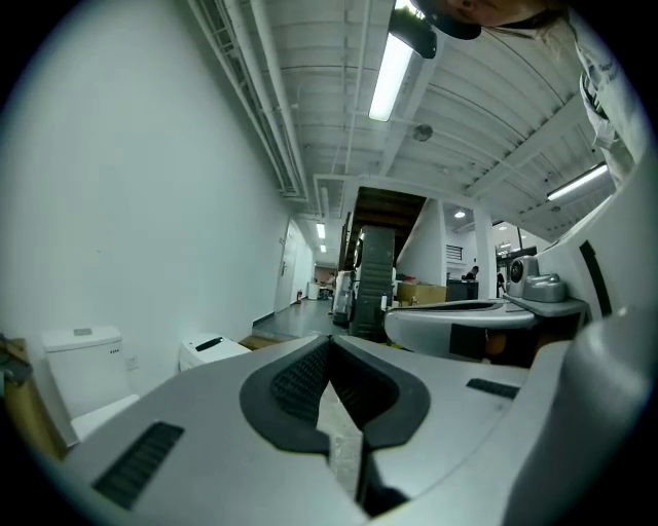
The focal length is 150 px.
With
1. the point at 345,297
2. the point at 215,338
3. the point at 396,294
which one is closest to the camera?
the point at 215,338

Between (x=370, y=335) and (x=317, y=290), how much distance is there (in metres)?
2.208

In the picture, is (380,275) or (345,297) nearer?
(380,275)

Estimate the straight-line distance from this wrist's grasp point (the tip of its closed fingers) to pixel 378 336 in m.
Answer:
1.994

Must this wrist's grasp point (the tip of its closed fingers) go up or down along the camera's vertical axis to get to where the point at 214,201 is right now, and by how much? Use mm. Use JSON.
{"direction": "up", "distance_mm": 552}

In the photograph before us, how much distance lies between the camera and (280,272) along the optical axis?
2.861 metres

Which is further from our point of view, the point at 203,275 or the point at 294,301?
the point at 294,301

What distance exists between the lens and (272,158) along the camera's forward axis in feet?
5.325

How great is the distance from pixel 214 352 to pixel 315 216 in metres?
3.020

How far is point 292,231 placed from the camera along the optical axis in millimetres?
3297

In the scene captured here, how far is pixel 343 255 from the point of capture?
350.9cm

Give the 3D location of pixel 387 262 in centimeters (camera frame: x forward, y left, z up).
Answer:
(207.7, -85.1, -1.9)

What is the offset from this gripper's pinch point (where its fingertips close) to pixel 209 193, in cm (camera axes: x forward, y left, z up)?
(90.6, 94.4, 59.7)

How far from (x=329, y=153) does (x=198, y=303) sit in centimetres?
227.6

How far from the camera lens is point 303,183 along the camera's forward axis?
2.093 m

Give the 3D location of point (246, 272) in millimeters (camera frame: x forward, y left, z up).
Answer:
(1751, 962, -141)

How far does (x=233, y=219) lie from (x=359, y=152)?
1.746 metres

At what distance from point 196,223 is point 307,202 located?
6.629 ft

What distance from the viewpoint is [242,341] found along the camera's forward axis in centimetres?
169.2

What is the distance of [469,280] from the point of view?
6.669 feet

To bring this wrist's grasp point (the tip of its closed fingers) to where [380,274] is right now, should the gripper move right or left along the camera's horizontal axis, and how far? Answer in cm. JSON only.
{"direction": "right", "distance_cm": 74.7}

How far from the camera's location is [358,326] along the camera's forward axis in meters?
1.986

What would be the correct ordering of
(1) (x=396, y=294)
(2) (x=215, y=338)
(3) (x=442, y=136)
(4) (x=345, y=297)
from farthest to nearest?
1. (4) (x=345, y=297)
2. (1) (x=396, y=294)
3. (3) (x=442, y=136)
4. (2) (x=215, y=338)

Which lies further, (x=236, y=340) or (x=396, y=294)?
(x=396, y=294)

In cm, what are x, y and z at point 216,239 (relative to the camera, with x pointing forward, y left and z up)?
(119.9, 96.6, 18.8)

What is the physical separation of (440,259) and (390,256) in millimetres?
808

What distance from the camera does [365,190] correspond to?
7.593ft
